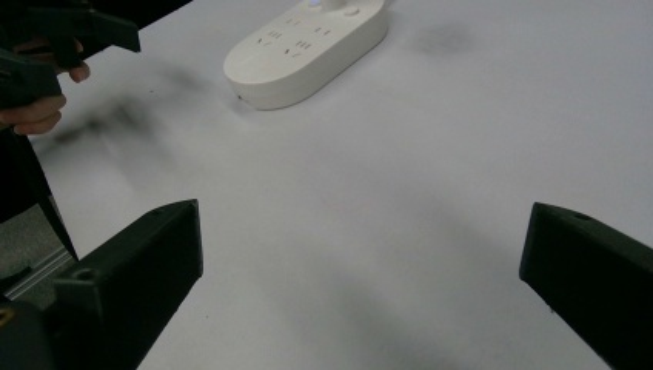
depth of the spot at (114, 196)
(Unit: metres) Round it.
0.28

Compute the norm of the vector from the spot at (110, 188) to the spot at (193, 176). (Unit: metres) Round it.
0.08

distance camera the spot at (39, 170)
(Unit: metres) Round it.
0.35

Distance of the spot at (285, 181) relative to the spot at (545, 68)? (Unit: metres) Round it.
0.21

What's the z-distance of the spot at (110, 188) from the camera? (Unit: metres) Round it.
0.29

Let me know the depth of the spot at (34, 30). (Unit: metres) Round it.
0.28

In this picture, how far from the camera is the spot at (545, 68)? (Unit: metres) Round it.
0.25

What's the z-distance of the spot at (285, 181) from the camera? (Unit: metres) Round it.
0.25

